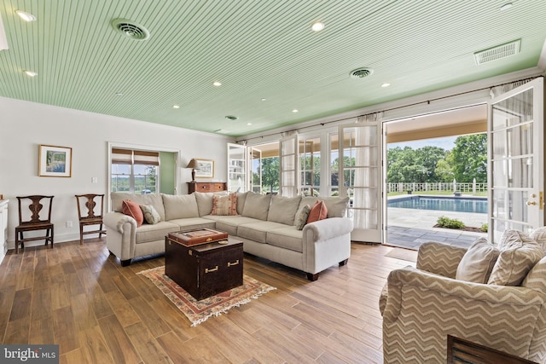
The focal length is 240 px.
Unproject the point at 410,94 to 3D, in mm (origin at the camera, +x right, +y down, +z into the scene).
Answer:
(2256, -1439, 3908)

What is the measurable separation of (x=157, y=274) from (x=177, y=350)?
4.94 ft

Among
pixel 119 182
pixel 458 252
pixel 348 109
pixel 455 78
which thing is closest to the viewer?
pixel 458 252

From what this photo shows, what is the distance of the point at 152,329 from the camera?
1.81 m

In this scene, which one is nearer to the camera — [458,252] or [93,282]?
[458,252]

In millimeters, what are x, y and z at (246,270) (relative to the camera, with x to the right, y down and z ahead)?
(-332, 1133, 3047)

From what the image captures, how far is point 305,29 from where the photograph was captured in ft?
7.20

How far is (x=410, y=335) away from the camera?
1231 millimetres

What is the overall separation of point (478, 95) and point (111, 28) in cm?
457

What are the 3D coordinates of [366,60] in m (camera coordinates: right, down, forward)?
(1.10, -1.42, 2.80)

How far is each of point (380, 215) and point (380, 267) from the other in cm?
136

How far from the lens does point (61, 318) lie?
1942 mm

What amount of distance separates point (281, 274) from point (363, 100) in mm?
3228

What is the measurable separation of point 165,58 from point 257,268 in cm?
277

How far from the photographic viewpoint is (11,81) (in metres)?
3.34

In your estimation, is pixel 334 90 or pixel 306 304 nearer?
pixel 306 304

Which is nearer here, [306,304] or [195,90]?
[306,304]

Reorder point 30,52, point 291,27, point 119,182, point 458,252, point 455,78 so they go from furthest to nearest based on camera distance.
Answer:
1. point 119,182
2. point 455,78
3. point 30,52
4. point 291,27
5. point 458,252

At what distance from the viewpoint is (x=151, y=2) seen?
6.12 ft

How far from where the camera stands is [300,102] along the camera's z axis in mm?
4348

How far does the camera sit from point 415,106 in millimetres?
4004

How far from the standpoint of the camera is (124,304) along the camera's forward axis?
2.16 meters

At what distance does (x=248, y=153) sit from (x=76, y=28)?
195 inches
